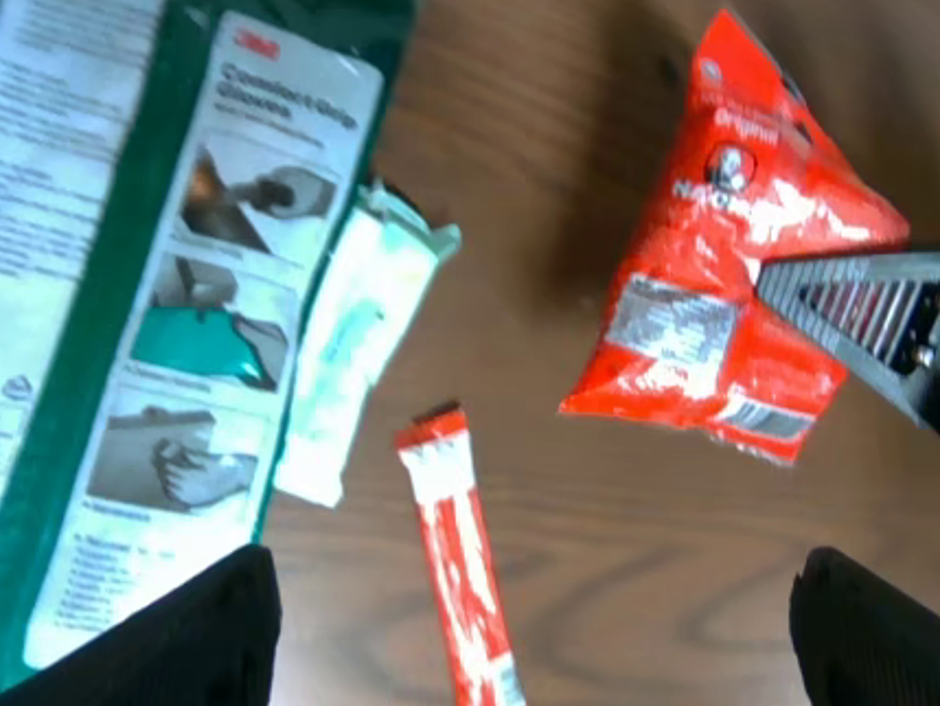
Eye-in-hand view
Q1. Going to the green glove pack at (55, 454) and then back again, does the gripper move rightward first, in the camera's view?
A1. no

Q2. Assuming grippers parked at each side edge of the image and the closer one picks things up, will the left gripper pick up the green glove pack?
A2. yes

